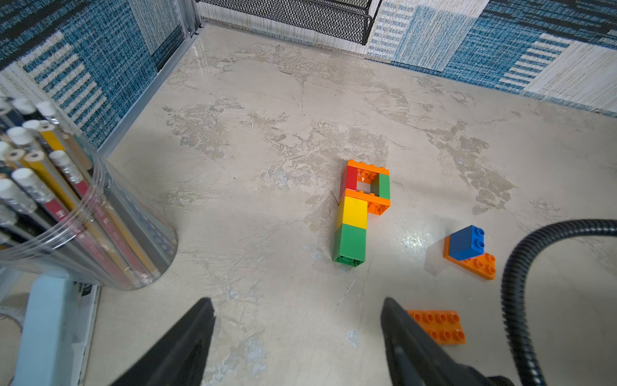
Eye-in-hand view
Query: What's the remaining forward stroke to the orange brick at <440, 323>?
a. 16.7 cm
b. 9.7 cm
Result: b. 9.7 cm
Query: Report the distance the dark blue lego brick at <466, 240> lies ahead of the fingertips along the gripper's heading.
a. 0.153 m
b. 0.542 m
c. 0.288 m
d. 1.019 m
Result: a. 0.153 m
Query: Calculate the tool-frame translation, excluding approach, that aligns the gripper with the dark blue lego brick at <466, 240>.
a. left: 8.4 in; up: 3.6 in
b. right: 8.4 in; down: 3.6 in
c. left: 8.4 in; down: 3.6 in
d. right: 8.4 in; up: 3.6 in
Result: b. right: 8.4 in; down: 3.6 in
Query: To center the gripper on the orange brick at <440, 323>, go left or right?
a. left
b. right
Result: b. right
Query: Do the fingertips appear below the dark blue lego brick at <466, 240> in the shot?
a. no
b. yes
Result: b. yes
